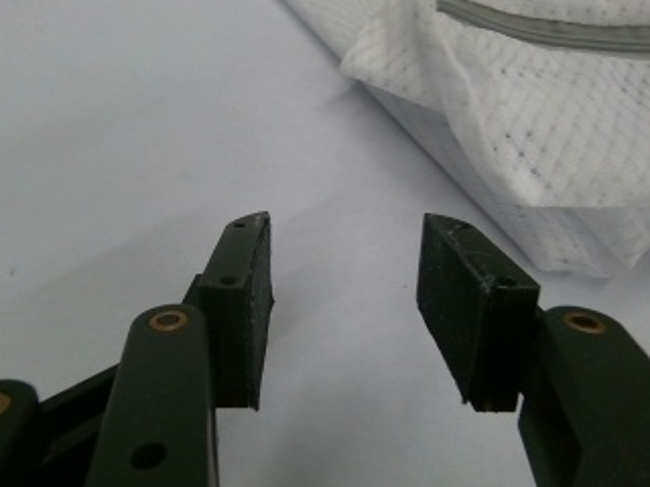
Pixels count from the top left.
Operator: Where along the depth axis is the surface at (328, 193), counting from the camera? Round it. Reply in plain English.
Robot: Roughly 16 cm from the viewpoint.
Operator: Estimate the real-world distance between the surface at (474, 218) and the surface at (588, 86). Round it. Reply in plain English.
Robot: 6 cm
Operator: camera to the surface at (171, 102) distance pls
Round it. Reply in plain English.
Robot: I'd say 16 cm.
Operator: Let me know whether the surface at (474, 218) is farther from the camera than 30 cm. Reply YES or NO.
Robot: NO
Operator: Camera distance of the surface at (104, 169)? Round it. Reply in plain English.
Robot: About 14 cm from the camera.
